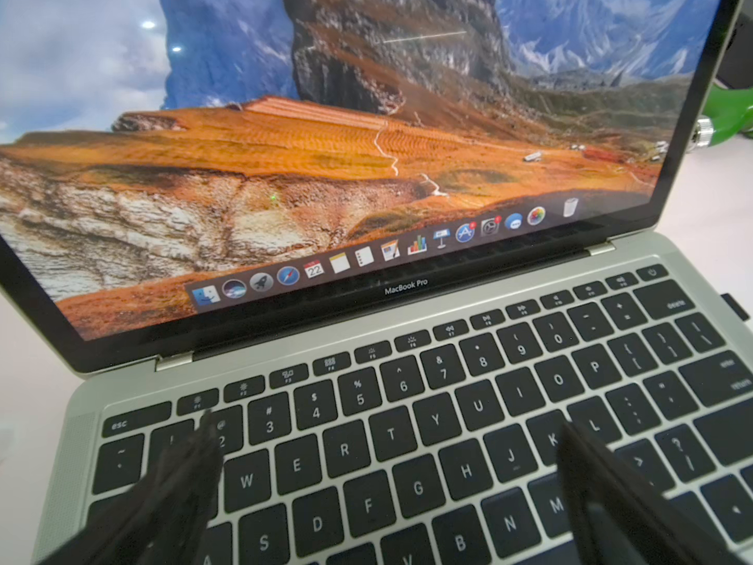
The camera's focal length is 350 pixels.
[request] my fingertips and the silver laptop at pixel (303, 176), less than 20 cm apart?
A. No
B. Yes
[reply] B. Yes
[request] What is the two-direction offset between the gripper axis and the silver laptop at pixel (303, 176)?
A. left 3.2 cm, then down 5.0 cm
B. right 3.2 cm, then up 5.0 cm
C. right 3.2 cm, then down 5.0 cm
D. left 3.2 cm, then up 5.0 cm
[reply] D. left 3.2 cm, then up 5.0 cm
